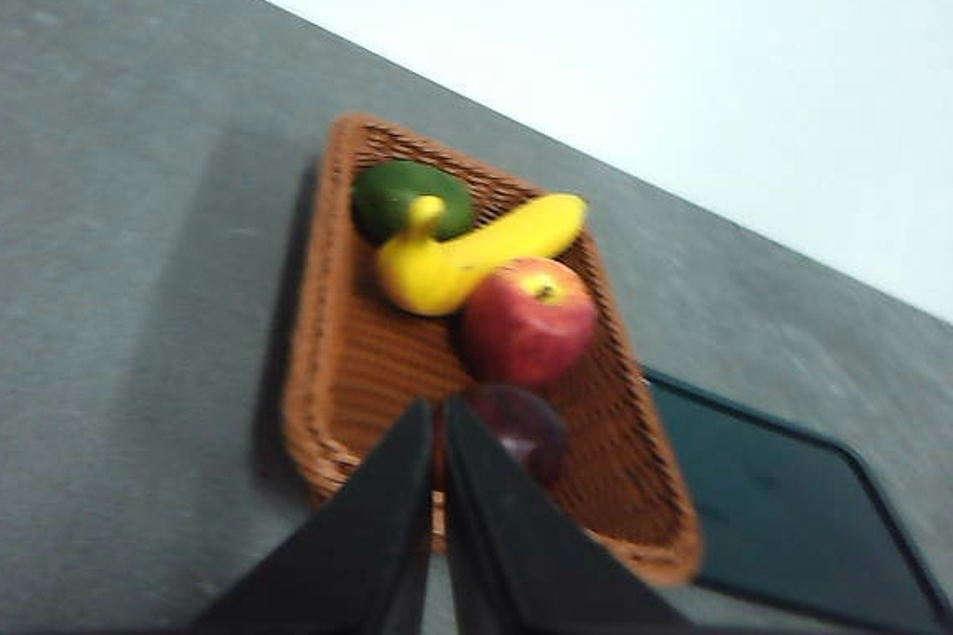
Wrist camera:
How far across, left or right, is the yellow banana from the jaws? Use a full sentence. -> Seen from the wrist camera, the yellow banana is offset from the fingertips by 0.017 meters right.
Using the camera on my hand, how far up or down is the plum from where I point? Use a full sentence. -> The up/down offset of the plum from the tool axis, in the gripper frame, is 0.116 meters down.
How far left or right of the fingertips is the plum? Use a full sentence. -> Compared with the fingertips, the plum sits off to the side by 0.035 meters right.
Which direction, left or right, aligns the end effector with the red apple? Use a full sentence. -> To center on the red apple, the arm must translate right.
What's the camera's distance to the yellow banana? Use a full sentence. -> The distance from the camera to the yellow banana comes out to 0.431 meters.
